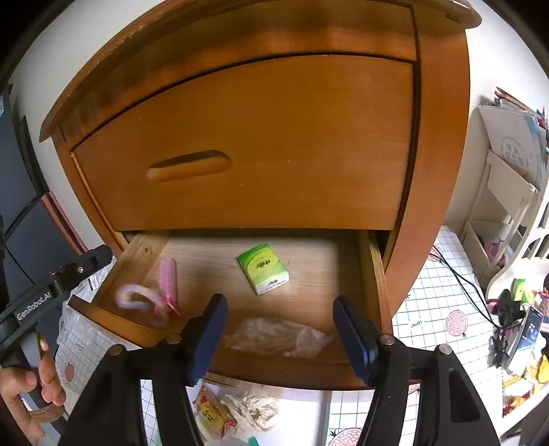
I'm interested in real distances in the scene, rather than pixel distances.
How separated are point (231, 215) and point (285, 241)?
0.14 metres

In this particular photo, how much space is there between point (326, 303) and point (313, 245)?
100 millimetres

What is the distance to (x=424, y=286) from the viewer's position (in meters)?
0.41

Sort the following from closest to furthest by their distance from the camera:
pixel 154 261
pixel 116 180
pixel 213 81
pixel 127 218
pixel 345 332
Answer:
pixel 345 332
pixel 213 81
pixel 116 180
pixel 127 218
pixel 154 261

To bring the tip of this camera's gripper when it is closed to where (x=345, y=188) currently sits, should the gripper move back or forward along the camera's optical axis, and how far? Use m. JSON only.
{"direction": "forward", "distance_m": 0.029}

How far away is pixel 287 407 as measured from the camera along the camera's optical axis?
0.918 ft

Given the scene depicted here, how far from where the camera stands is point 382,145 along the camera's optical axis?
12.6 cm

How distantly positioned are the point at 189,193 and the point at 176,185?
0.053ft

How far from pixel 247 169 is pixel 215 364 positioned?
14.6 centimetres

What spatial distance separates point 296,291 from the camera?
262mm

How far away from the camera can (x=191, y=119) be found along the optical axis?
0.14 m

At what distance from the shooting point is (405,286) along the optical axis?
0.723ft

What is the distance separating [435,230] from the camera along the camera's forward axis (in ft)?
0.52

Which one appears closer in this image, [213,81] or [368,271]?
[213,81]

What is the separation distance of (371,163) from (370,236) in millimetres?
107

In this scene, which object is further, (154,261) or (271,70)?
(154,261)

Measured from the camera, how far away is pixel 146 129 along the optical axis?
142mm

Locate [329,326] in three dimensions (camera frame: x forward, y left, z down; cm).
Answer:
(22.1, -5.9, 9.7)

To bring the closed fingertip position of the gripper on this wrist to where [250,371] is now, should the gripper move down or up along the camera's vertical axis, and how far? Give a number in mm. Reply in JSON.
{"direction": "down", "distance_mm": 42}

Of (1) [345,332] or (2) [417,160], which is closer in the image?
(1) [345,332]

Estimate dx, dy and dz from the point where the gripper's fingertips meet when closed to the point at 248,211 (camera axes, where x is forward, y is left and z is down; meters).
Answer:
(0.063, 0.028, -0.064)

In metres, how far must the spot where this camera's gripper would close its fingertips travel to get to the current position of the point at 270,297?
0.14

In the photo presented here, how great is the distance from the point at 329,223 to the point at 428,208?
0.09 metres

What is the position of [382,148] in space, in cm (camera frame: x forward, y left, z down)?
(12.8, -7.6, -6.7)

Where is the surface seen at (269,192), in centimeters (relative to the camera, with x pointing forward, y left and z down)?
(17.4, 0.7, -4.1)

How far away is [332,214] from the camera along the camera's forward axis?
0.18 m

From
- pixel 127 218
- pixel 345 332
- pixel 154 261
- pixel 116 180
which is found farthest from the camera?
pixel 154 261
